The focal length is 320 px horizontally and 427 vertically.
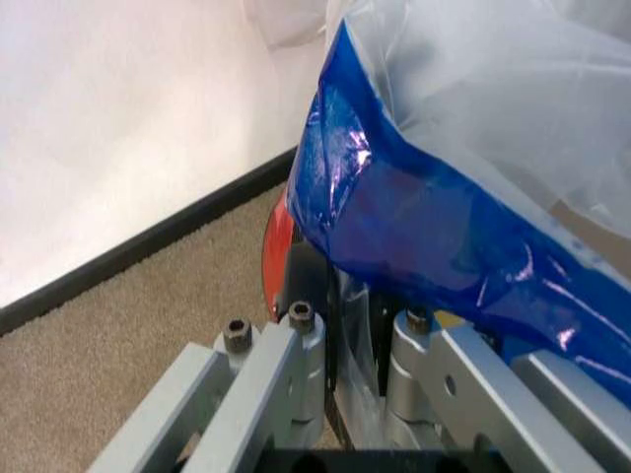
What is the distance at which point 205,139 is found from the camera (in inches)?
17.08

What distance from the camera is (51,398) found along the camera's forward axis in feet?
1.64

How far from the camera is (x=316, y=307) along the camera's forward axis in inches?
3.78

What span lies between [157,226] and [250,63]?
10.55 inches

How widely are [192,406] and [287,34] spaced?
322mm

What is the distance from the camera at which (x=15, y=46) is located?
10.94 inches

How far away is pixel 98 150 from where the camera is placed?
1.247 feet

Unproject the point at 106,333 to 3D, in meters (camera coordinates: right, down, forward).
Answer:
(-0.339, 0.116, 0.519)

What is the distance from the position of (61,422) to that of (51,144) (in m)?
0.33

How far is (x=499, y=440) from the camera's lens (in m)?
0.06

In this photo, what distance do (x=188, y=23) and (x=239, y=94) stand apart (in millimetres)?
93

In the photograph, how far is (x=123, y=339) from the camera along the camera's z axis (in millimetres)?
512

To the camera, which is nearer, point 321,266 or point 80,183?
point 321,266

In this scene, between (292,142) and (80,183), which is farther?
(292,142)

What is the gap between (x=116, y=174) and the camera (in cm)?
41.6

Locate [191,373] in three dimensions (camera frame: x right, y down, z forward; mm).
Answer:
(-28, 23, 73)

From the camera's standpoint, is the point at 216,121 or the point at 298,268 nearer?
the point at 298,268
